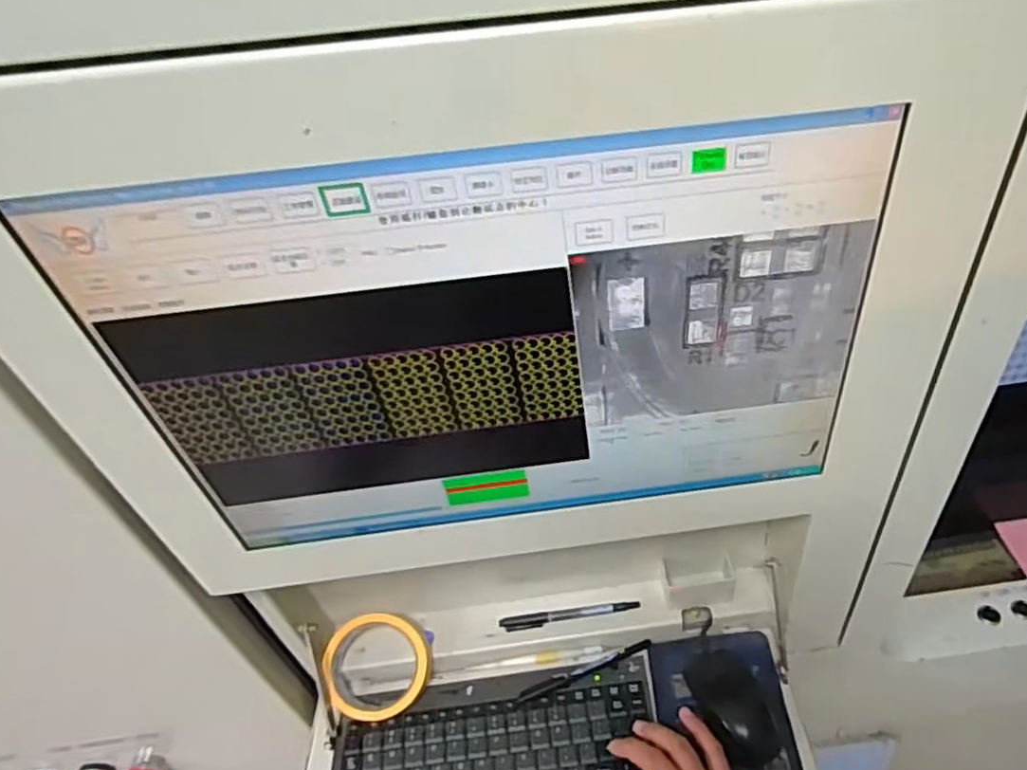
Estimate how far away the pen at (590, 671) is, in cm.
66.4
